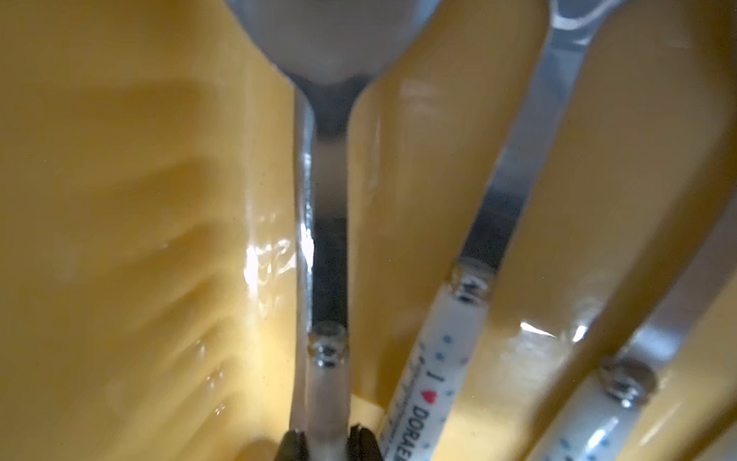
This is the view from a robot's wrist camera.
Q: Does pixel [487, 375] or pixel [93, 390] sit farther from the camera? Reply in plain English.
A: When pixel [487, 375] and pixel [93, 390] are compared by camera distance, the farther is pixel [487, 375].
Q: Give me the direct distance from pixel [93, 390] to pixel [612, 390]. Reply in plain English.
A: Taking depth into account, pixel [93, 390] and pixel [612, 390] are 0.102 metres apart.
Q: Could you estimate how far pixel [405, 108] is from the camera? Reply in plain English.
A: From the viewpoint of this photo, pixel [405, 108] is 0.070 metres away.
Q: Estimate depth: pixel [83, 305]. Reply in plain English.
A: Pixel [83, 305] has a depth from the camera of 0.060 metres.
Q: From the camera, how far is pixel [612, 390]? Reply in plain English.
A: Pixel [612, 390] appears at a camera distance of 0.076 metres.
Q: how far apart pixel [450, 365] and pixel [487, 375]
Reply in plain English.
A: The 3D distance between pixel [450, 365] and pixel [487, 375] comes to 0.016 metres.
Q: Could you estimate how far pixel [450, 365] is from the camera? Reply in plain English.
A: The distance from the camera to pixel [450, 365] comes out to 0.080 metres.
